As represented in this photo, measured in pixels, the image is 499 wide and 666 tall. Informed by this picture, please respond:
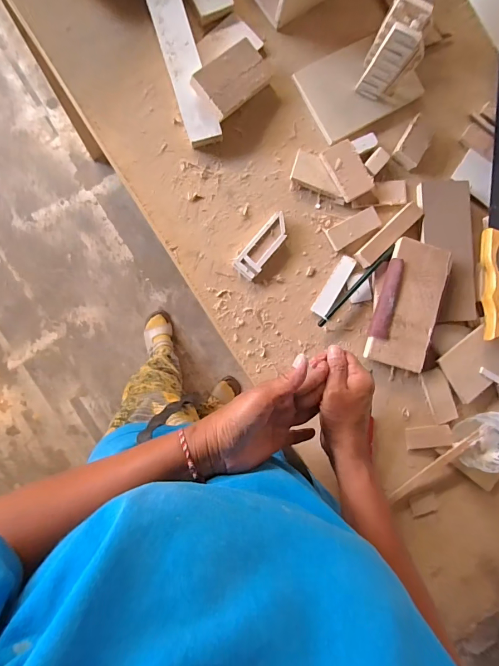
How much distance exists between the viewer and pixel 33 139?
1.206 m

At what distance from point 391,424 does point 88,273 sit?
110.2 cm

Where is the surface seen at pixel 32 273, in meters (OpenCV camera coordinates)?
(-0.725, -0.200, 1.211)

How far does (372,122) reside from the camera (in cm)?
46.3

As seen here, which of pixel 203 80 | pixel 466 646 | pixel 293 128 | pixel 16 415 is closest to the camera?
pixel 203 80

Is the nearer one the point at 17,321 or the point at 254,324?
the point at 254,324

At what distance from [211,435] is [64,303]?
3.659ft

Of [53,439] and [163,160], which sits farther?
[53,439]

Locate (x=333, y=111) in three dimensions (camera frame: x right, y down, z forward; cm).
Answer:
(10.6, -28.0, 46.0)

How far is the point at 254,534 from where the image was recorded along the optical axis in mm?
226

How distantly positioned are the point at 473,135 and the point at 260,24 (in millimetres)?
314

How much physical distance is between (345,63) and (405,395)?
42.8 centimetres

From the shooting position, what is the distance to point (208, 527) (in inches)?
8.61

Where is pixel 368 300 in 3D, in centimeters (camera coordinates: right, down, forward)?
(15.3, -4.1, 46.7)

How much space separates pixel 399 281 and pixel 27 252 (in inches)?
47.80

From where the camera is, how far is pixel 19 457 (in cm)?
118.8

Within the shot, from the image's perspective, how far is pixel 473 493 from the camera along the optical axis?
477 mm

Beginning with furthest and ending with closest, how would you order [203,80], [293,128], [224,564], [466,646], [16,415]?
[466,646] > [16,415] > [293,128] > [203,80] > [224,564]

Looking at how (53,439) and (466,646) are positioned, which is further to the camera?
(466,646)

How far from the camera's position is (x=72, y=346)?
1.210 m

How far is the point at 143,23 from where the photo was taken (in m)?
0.432

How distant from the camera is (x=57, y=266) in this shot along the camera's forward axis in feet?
4.022

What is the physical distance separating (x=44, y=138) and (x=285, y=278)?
119.5 centimetres
